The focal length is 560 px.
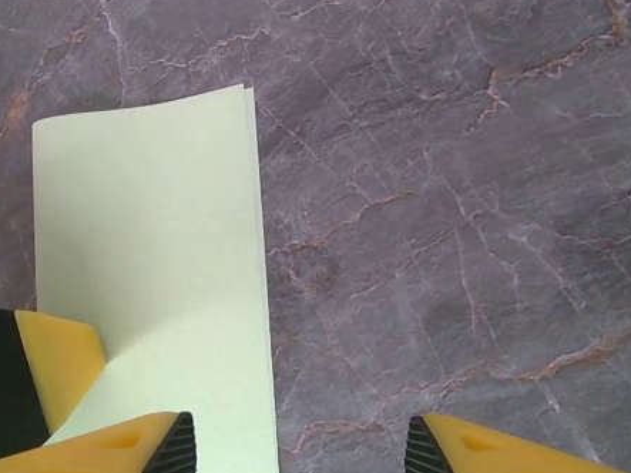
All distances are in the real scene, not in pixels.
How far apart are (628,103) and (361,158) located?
0.219ft

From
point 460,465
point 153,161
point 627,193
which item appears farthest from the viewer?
point 153,161

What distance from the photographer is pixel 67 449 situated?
0.245ft

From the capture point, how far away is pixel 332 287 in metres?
0.16

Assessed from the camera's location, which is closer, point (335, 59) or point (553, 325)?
point (553, 325)

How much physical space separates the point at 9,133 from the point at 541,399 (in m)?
0.22

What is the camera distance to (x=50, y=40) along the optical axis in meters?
0.22

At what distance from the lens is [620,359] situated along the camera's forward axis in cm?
13.0

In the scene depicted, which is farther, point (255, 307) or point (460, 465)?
point (255, 307)

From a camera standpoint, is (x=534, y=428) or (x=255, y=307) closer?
(x=534, y=428)

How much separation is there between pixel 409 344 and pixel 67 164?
0.488 feet

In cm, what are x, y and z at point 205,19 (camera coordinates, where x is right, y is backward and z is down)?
(-3.7, -18.4, -7.3)

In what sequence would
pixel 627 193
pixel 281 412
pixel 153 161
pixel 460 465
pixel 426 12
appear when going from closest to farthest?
pixel 460 465
pixel 627 193
pixel 426 12
pixel 281 412
pixel 153 161

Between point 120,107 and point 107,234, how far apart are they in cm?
4.7

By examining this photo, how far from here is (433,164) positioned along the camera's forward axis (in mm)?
150

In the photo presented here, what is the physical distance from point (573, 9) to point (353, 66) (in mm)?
58

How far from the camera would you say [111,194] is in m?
0.20

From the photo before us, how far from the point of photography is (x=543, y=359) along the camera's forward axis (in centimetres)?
13.7

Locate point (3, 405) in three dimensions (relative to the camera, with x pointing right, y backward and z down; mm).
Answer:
(-82, -143, 44)

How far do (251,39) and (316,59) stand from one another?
2.5cm

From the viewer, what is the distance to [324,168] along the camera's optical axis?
0.539ft

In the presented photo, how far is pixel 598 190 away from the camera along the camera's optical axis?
132 millimetres

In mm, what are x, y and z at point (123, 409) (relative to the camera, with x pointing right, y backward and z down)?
(-70, -201, 63)
